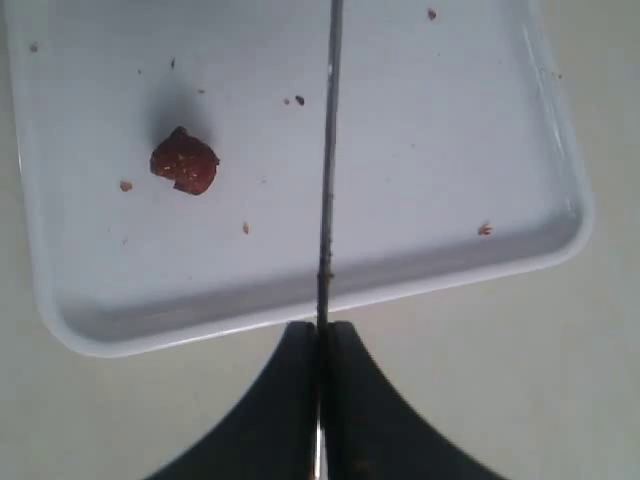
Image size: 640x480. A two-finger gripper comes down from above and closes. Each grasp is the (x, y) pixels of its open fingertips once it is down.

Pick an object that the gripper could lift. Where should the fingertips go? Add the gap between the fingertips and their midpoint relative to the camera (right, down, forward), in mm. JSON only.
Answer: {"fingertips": [[144, 139], [234, 199]], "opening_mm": 48, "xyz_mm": [-58, -23, 222]}

